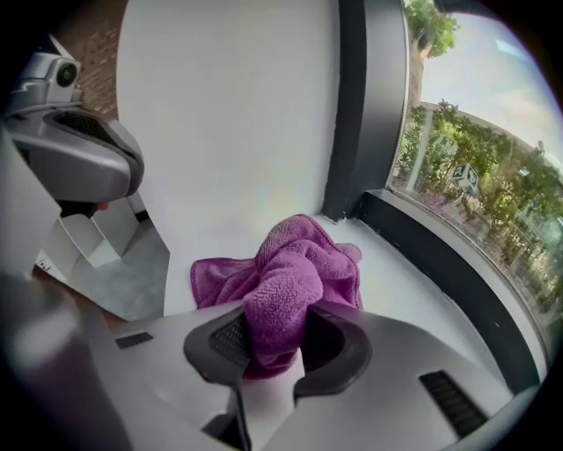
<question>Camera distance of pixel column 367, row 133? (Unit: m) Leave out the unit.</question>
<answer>0.122</answer>
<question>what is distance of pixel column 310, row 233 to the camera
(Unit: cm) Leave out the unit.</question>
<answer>11.6</answer>
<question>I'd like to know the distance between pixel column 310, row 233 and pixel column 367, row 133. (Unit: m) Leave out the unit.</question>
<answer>0.137</answer>
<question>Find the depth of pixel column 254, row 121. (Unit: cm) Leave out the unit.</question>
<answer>11.3</answer>
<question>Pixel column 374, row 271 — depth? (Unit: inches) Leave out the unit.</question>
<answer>6.1</answer>
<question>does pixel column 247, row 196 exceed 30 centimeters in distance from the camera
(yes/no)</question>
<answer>No.</answer>
